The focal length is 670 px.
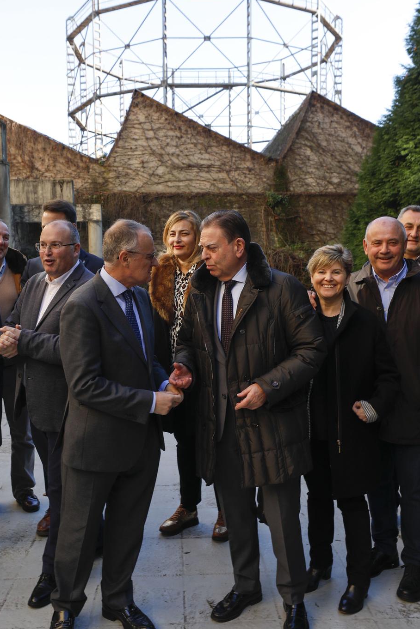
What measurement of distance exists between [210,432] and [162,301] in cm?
132

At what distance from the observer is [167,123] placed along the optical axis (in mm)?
19608

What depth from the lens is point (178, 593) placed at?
3.88 metres

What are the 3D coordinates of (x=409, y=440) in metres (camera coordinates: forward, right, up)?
(3.69, 1.09, -0.69)

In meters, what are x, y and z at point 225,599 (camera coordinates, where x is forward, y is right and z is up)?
(3.64, 0.09, -1.54)

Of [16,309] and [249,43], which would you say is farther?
[249,43]

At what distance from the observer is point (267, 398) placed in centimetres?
320

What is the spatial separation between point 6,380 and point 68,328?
86.8 inches

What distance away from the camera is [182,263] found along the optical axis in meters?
4.42

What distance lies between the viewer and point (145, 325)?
11.3 ft

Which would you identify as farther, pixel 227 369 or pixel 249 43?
pixel 249 43

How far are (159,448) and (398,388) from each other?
1.31m

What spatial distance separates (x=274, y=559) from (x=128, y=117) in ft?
55.9

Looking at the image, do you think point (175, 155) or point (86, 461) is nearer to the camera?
point (86, 461)

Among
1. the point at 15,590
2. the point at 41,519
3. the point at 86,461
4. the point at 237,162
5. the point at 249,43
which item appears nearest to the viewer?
the point at 86,461

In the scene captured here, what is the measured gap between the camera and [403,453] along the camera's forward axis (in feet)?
12.5

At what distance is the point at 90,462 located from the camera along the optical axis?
10.5 feet

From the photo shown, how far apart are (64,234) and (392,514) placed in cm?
264

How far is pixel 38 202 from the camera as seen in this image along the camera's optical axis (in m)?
17.1

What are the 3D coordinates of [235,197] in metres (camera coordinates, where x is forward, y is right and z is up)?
(19.31, 0.73, 3.39)

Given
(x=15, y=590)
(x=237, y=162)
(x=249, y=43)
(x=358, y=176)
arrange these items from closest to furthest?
(x=15, y=590) → (x=358, y=176) → (x=237, y=162) → (x=249, y=43)

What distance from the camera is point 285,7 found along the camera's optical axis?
27.3 metres

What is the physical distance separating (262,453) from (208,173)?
55.5 feet
